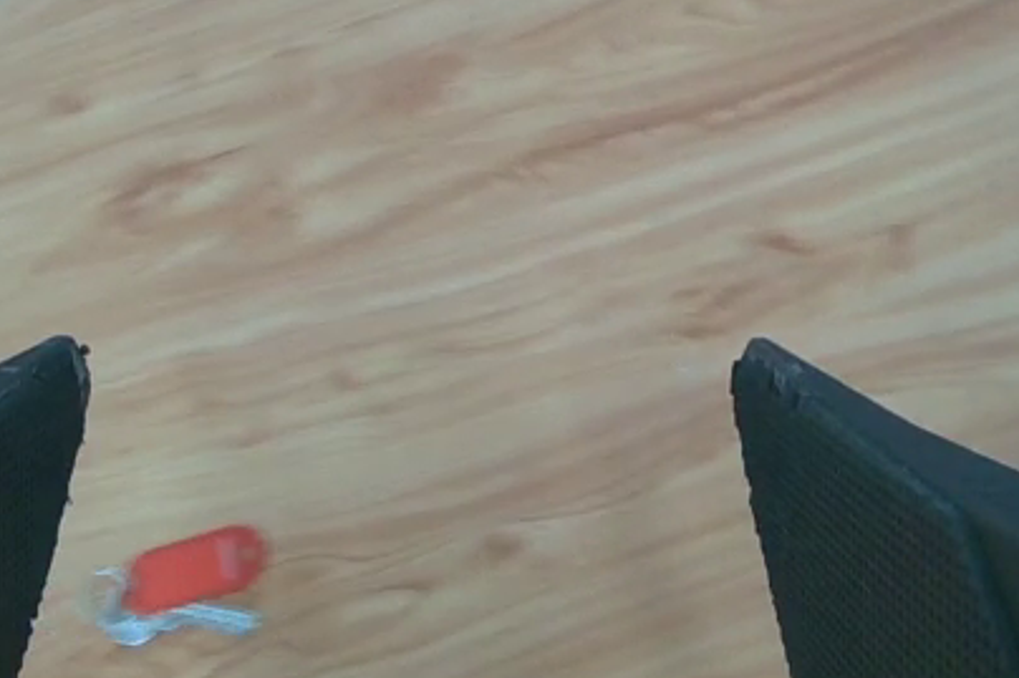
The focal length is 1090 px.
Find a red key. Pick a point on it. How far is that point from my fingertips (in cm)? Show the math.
Where the fingertips would meet: at (405, 368), depth ~ 14.9 cm
Red key: at (210, 565), depth ~ 35.7 cm
Ahead = object depth - fingertip depth = 35.7 - 14.9 = 20.8 cm
Right of the fingertips ~ -7.3 cm
Down from the fingertips ~ 9.3 cm
Straight-line distance = sqrt(ahead**2 + right**2 + down**2) = sqrt(20.8**2 + (-7.3)**2 + 9.3**2) = 23.9 cm
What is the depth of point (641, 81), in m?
0.424
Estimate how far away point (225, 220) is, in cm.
43.2
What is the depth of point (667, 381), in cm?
35.9
